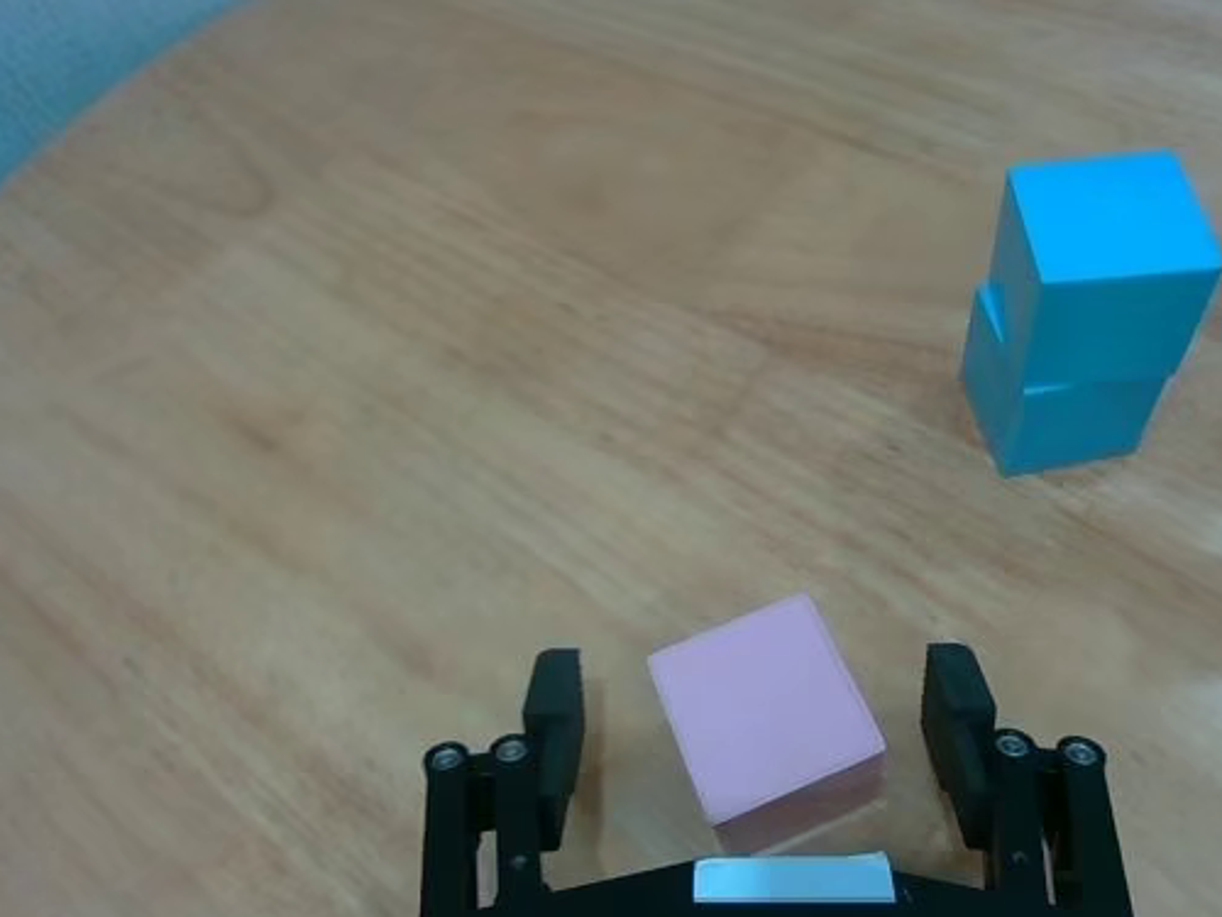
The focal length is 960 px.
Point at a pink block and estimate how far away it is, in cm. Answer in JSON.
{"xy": [766, 742], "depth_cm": 15.2}
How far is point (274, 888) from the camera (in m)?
0.179
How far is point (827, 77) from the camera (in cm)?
29.7
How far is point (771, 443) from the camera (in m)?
0.222
